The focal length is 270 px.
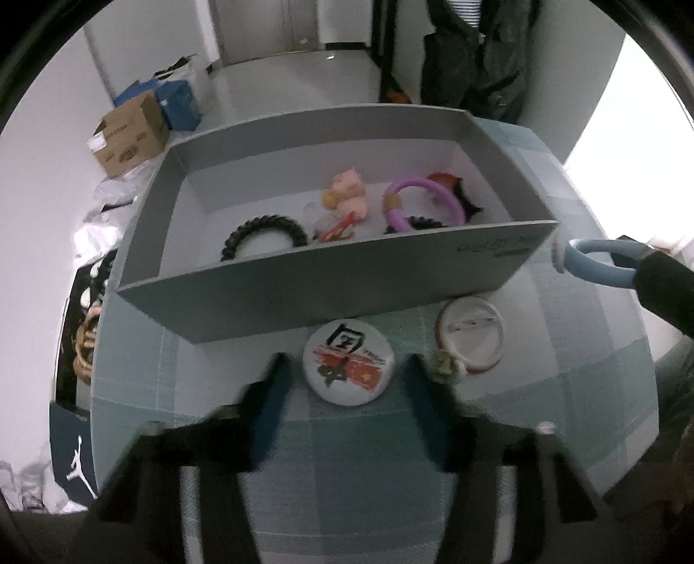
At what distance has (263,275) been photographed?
3.23 inches

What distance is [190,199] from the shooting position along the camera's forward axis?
5.41 inches

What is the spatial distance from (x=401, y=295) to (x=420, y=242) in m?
0.04

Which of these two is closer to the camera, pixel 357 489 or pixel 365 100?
pixel 357 489

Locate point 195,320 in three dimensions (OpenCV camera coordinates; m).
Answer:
(-0.064, 0.010, 0.101)

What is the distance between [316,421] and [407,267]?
77 millimetres

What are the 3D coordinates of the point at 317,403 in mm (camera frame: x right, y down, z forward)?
(-13, 49, 114)

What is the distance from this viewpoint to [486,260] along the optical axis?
0.10m

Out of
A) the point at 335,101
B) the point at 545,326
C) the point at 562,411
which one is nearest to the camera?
the point at 562,411

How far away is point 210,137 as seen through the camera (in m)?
0.11

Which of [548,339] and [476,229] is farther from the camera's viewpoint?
[548,339]

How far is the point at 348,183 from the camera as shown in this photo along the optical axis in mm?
147

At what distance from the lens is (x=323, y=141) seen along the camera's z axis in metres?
0.14

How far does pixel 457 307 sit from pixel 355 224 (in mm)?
74

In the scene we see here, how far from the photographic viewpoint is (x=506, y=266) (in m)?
0.11

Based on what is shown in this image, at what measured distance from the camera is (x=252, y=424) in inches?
2.84

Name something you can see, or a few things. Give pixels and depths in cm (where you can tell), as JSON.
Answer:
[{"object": "purple bracelet", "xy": [423, 204]}, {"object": "coiled black hair tie", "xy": [264, 238]}, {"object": "pink plush charm", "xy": [347, 191], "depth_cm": 14.8}]

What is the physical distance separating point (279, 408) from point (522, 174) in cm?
15.2
